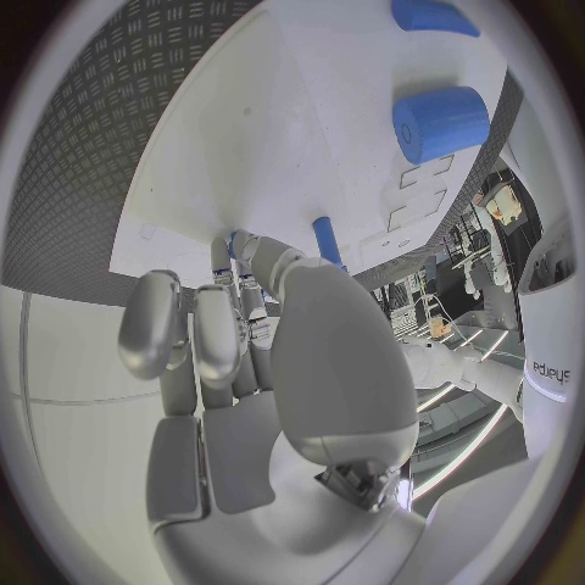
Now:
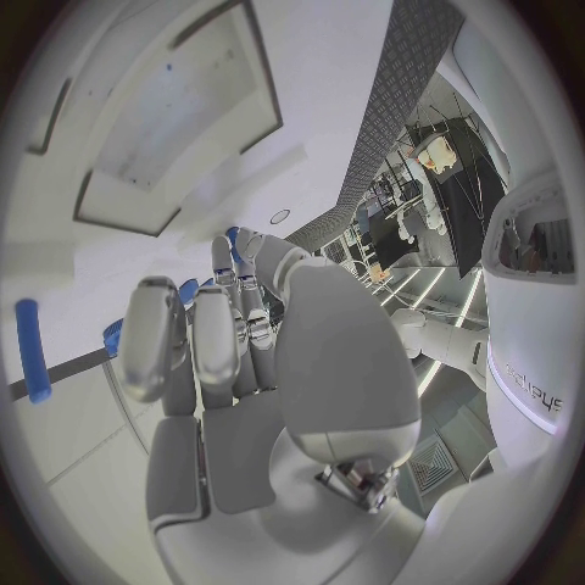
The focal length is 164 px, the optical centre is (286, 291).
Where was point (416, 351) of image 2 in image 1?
[472, 384]
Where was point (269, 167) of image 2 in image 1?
[415, 217]
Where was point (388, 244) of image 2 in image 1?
[452, 297]
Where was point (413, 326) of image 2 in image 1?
[472, 360]
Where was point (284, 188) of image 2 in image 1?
[413, 228]
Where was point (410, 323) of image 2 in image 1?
[469, 357]
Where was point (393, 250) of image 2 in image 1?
[457, 304]
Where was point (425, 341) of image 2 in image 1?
[480, 376]
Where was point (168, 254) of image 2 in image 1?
[355, 243]
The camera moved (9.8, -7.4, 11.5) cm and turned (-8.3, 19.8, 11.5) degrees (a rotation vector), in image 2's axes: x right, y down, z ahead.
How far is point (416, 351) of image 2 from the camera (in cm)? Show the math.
Match in image 1: (472, 384)
Lens distortion: too large to triangulate
Estimated depth ≈ 39.6 cm
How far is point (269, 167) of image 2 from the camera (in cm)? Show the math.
Match in image 1: (415, 217)
Lens distortion: too large to triangulate
Estimated depth ≈ 9.1 cm
